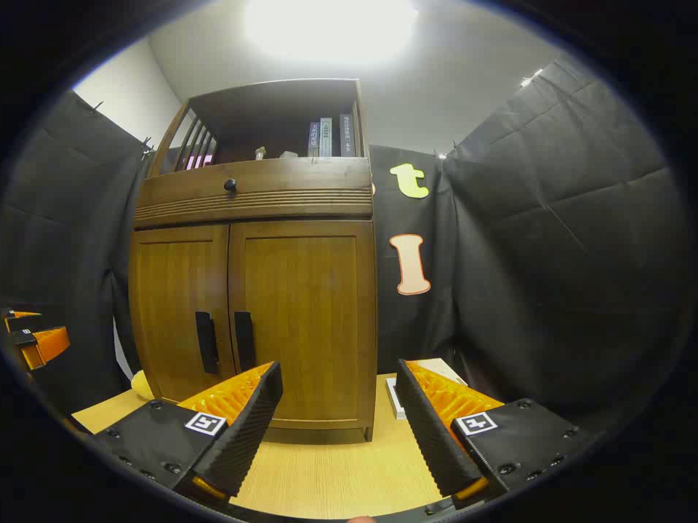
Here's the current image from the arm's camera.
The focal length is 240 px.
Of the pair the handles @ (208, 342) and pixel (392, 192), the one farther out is pixel (392, 192).
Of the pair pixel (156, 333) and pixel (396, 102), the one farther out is pixel (396, 102).
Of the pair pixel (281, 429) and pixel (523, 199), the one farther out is pixel (523, 199).
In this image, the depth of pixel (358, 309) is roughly 42.7 centimetres.
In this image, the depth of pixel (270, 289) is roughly 42.0 centimetres.
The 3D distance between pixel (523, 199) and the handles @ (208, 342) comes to 107.7 centimetres.
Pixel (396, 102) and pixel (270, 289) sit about 148.0 centimetres from each other.
